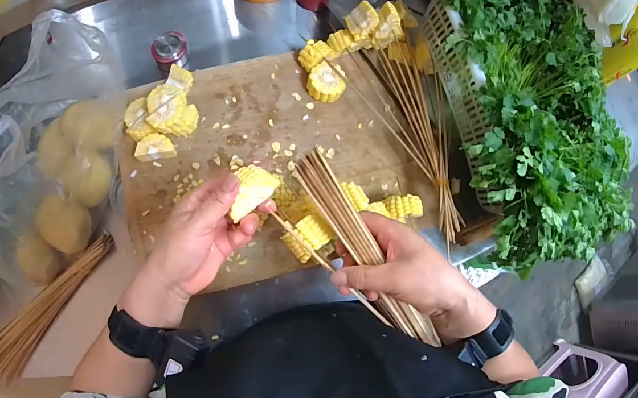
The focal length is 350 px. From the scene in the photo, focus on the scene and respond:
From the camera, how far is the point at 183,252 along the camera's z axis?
10.79 inches

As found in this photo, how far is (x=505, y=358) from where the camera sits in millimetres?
278

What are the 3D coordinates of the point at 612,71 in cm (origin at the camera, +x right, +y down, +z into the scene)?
(70.8, -27.3, 57.6)

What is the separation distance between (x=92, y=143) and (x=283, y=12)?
437 millimetres

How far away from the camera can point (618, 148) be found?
47.2 cm

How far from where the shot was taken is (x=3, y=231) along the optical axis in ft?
1.06

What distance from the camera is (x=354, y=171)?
20.81 inches

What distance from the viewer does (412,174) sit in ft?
1.79

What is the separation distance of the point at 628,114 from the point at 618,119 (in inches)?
2.11

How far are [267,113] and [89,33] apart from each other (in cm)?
28.8

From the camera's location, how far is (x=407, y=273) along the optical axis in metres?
0.28

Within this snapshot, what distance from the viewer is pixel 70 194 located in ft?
1.26

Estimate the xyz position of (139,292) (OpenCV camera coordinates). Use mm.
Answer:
(-153, 86, 268)

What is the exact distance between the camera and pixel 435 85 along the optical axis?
554 millimetres

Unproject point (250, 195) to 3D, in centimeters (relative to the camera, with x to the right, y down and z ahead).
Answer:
(-6.0, -0.3, 30.7)
